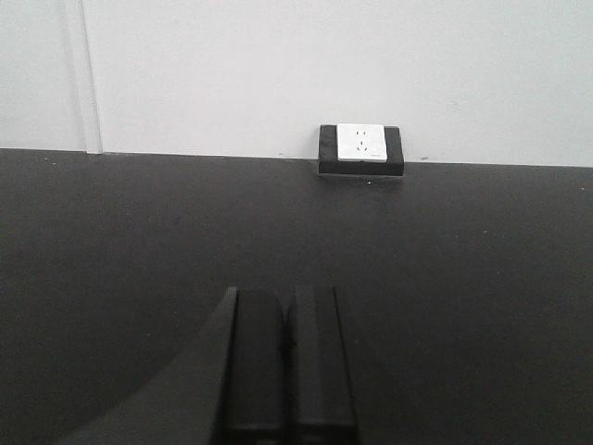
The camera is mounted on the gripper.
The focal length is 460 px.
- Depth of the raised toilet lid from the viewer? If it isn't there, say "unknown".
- unknown
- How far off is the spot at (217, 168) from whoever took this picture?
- 81.1cm
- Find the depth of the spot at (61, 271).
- 47.7cm
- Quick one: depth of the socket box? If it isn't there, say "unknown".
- 80.0cm
